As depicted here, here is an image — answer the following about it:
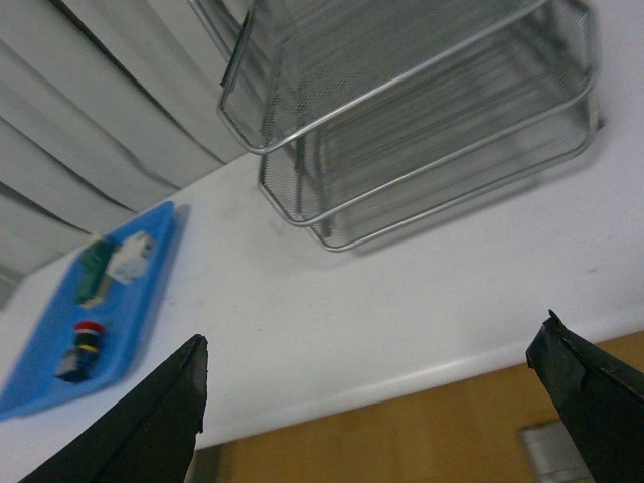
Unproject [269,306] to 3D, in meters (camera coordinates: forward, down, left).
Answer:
(0.455, 0.068, 0.060)

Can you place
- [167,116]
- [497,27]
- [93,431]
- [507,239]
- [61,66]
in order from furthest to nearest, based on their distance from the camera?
1. [167,116]
2. [61,66]
3. [507,239]
4. [497,27]
5. [93,431]

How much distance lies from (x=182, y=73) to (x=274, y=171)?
1.049 feet

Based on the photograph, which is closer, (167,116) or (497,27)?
(497,27)

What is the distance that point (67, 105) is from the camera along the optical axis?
0.606m

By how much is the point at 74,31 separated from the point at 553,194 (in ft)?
2.008

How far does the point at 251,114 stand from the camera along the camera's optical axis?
36.0cm

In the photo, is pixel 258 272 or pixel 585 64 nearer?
pixel 585 64

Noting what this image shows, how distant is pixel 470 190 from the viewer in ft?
1.297

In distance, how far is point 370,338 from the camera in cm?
35.9

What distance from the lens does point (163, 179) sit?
0.745 m

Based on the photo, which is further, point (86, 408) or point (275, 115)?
point (86, 408)

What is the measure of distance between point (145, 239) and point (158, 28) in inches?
12.07

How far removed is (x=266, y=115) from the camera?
37.8 centimetres

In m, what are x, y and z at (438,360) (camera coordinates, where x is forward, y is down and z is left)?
(0.314, 0.090, -0.091)

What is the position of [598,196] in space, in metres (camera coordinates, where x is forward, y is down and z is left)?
(0.328, -0.041, -0.228)

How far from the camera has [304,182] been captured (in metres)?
0.431

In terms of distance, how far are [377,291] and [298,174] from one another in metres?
0.148

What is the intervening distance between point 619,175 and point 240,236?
0.437m

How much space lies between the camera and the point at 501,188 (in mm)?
383

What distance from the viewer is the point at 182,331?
1.677 feet

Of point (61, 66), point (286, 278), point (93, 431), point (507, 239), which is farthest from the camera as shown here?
point (61, 66)

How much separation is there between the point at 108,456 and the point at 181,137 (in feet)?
2.211
